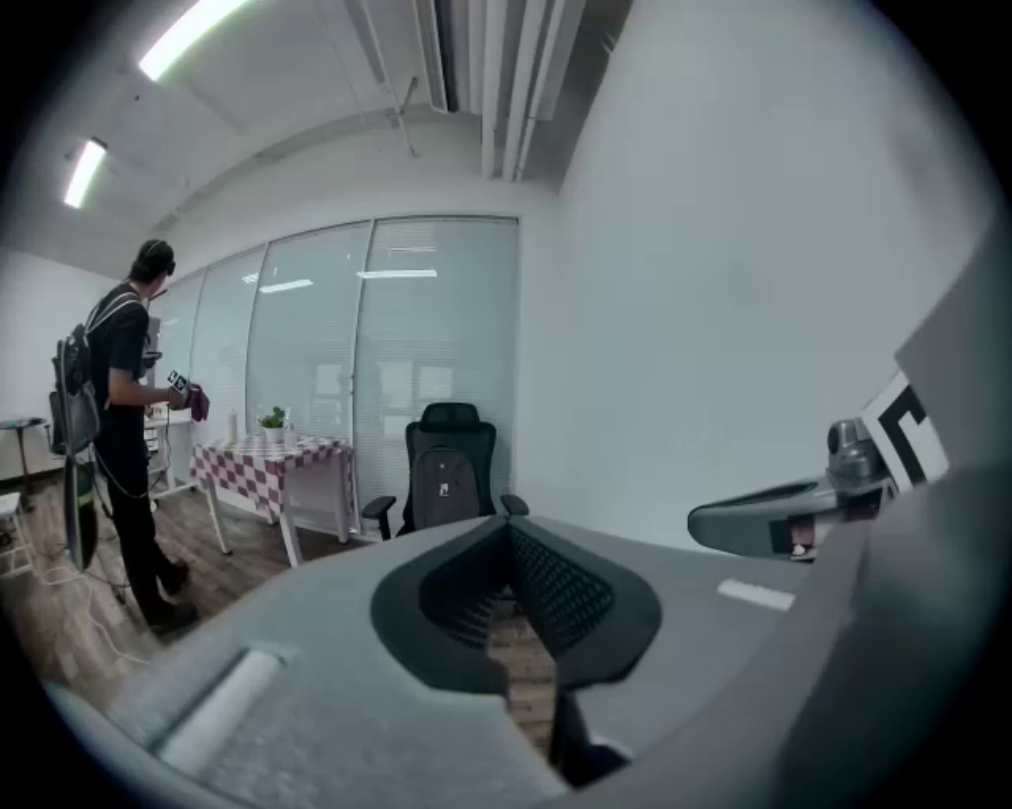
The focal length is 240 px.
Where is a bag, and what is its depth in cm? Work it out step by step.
Pixel: (445, 495)
Opposite edges: (414, 489), (477, 480)
Size in the image = √((477 - 414)² + (489 - 480)²) = 64 px
Real size ≈ 33.1 cm
Depth = focal length × real size / size in the image = 240 × 33.1 / 64 = 124.1 cm
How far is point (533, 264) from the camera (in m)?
1.519
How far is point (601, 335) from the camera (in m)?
1.005
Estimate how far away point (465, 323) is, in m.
1.525
